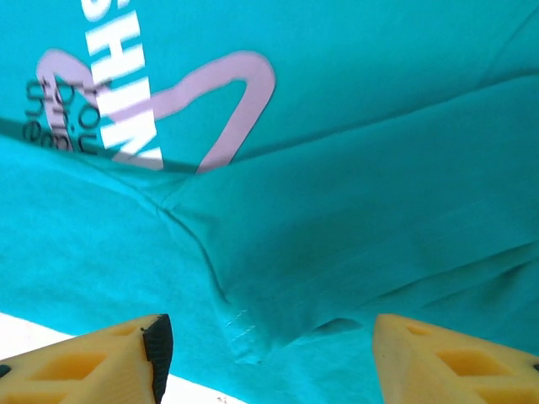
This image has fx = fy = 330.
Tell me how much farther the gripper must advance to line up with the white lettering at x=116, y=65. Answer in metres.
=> 0.112
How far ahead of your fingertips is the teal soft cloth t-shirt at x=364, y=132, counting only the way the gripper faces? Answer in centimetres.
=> 5.9
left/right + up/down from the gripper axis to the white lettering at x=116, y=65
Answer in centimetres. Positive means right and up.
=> (-7.7, 6.4)
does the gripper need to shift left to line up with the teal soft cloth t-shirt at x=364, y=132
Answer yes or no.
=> no
